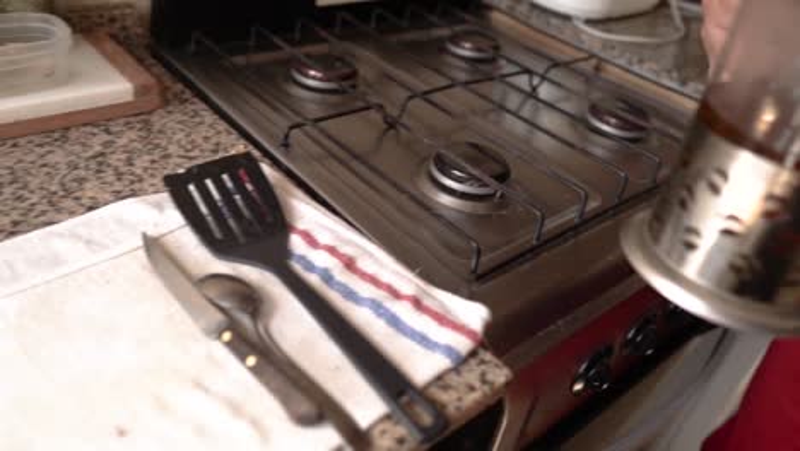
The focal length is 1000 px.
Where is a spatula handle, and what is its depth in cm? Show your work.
Pixel: (371, 363)
Endpoints: (281, 267), (438, 436)
Apparent span = sqrt((438 - 281)^2 + (436 - 267)^2) = 231 px
True span ≈ 15.8 cm
Depth = focal length * true span / apparent span = 1000 * 15.8 / 231 = 68.4 cm
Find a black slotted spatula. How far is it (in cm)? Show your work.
Pixel: (264, 243)
Endpoints: (192, 168), (438, 434)
Apparent span = sqrt((438 - 192)^2 + (434 - 168)^2) = 362 px
True span ≈ 28.7 cm
Depth = focal length * true span / apparent span = 1000 * 28.7 / 362 = 79.3 cm
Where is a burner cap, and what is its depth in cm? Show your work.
Pixel: (462, 175)
Endpoints: (429, 169), (510, 169)
Apparent span = 510 - 429 = 81 px
True span ≈ 7.5 cm
Depth = focal length * true span / apparent span = 1000 * 7.5 / 81 = 92.6 cm
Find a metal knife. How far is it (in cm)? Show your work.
Pixel: (229, 335)
Endpoints: (142, 234), (315, 422)
Apparent span = sqrt((315 - 142)^2 + (422 - 234)^2) = 255 px
True span ≈ 18.0 cm
Depth = focal length * true span / apparent span = 1000 * 18.0 / 255 = 70.6 cm
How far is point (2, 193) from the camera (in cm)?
81.0
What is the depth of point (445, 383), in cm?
70.1
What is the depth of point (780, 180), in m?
0.619
